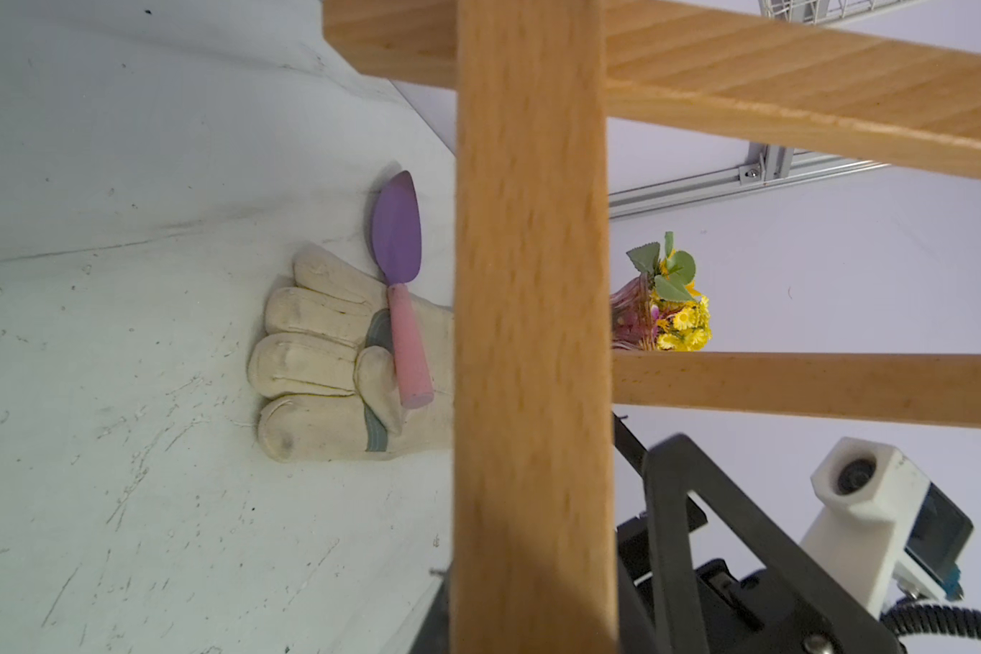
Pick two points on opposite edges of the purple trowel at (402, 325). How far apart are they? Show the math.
Real size ≈ 20.2 cm
Opposite edges: (391, 179), (409, 408)
Size in the image = √((409 − 391)² + (408 − 179)²) = 230 px
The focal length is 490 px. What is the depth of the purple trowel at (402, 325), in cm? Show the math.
Distance from the camera = focal length × real size / size in the image = 490 × 20.2 / 230 = 43.0 cm
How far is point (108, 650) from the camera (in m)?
0.212
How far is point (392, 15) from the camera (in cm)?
9.2
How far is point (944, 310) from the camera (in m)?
0.585
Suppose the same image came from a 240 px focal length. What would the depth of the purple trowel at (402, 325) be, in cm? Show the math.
Distance from the camera = focal length × real size / size in the image = 240 × 20.2 / 230 = 21.1 cm
